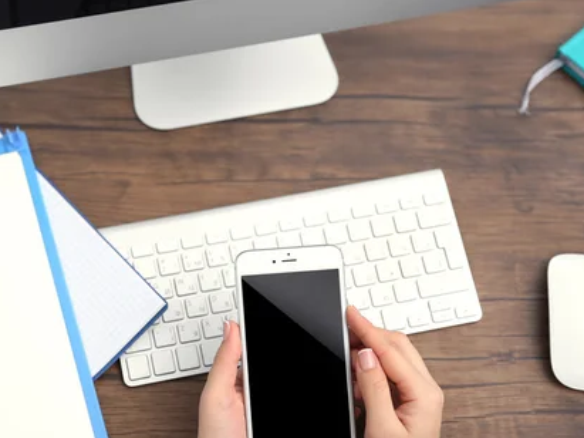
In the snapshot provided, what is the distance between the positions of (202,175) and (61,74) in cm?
17

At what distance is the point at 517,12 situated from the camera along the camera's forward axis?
2.97ft

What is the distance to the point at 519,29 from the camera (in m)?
0.90

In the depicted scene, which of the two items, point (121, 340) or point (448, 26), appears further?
point (448, 26)

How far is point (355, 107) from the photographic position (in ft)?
2.79

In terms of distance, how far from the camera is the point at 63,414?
2.19 ft

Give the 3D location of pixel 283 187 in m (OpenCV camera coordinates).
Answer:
(-0.01, -0.03, 0.81)

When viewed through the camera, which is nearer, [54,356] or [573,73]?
[54,356]

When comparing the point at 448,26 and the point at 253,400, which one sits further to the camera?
the point at 448,26

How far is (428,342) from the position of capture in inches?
29.8

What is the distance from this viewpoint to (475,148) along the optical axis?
0.84 meters

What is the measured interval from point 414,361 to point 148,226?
0.87 ft

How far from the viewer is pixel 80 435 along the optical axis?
67 centimetres

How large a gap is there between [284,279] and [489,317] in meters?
0.20

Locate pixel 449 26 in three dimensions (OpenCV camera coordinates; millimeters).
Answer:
(167, -204, 896)

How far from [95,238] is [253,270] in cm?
15

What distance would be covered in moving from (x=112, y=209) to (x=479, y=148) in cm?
36

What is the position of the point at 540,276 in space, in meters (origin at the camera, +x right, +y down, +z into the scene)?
(0.23, 0.05, 0.79)

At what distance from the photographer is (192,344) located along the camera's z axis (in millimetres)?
734

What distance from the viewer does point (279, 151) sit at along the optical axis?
0.82m

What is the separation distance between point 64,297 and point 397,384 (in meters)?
0.29
